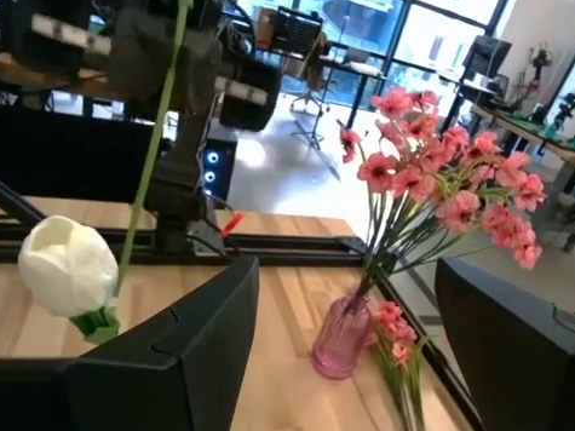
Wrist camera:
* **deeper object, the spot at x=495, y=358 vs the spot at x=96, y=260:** The spot at x=96, y=260.
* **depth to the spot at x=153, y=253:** 64.4 cm.
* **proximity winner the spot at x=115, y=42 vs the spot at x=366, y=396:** The spot at x=115, y=42.
